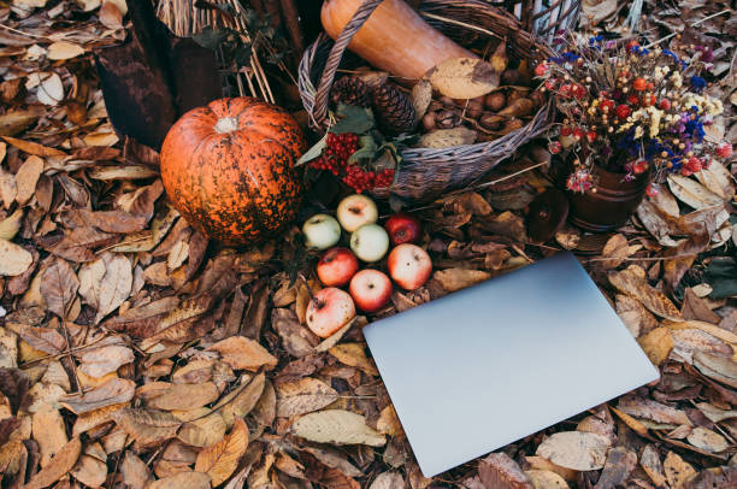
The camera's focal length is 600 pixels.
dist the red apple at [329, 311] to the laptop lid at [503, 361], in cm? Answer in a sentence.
Taking depth into account, the red apple at [329, 311] and the laptop lid at [503, 361] are 24 cm apart.

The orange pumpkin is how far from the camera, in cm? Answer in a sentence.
The orange pumpkin appears at a camera distance of 83 cm.

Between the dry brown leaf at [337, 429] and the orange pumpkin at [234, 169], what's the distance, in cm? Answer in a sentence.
The orange pumpkin at [234, 169] lies at a distance from the dry brown leaf at [337, 429] of about 37 cm.

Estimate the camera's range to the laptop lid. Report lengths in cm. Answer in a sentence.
From the viewpoint of this photo, the laptop lid is 77 cm away.

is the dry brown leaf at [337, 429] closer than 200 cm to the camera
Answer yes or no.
Yes

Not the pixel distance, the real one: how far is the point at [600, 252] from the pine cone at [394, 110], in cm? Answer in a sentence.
Between the point at [600, 252] and the pine cone at [394, 110], the distance is 37 cm.

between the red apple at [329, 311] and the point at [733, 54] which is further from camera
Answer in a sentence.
Between the red apple at [329, 311] and the point at [733, 54], the more distant from the lens is the point at [733, 54].

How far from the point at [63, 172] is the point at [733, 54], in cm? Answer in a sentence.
A string stretched from the point at [733, 54] to the point at [63, 172] would measure 118 cm.

